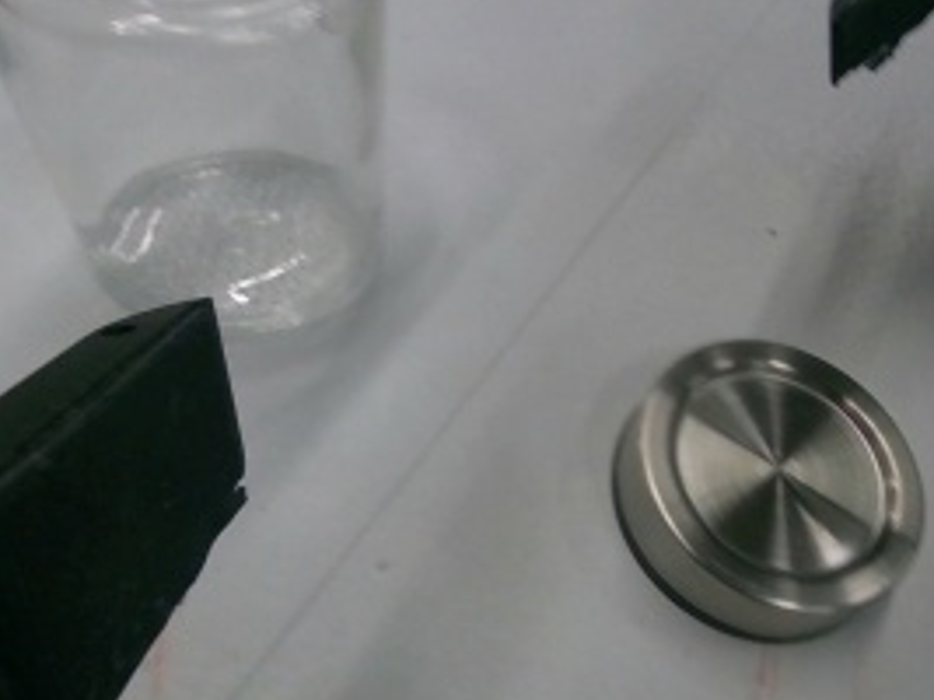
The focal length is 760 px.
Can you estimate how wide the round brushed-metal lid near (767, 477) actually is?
around 6.8 cm

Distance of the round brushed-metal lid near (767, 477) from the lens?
around 17.6 cm

